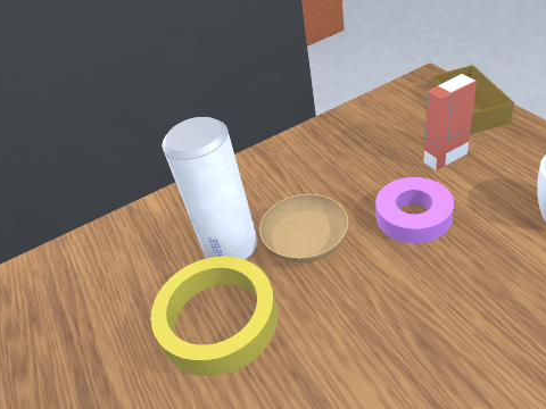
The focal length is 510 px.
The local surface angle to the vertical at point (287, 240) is 90°.
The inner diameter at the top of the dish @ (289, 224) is 7.9 cm.
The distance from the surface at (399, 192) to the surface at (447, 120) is 8.1 cm.
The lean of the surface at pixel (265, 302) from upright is 89°.
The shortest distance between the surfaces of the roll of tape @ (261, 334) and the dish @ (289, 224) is 2.3 cm.
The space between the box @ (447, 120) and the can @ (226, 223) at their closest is 19.0 cm.
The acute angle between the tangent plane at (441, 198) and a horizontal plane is 0°.
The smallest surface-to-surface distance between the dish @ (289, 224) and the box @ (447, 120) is 11.1 cm.
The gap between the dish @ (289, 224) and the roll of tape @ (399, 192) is 2.7 cm.
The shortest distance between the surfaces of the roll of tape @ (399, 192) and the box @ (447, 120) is 3.4 cm.
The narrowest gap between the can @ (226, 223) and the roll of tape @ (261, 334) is 0.6 cm.
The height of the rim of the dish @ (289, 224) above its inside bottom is 1.4 cm.
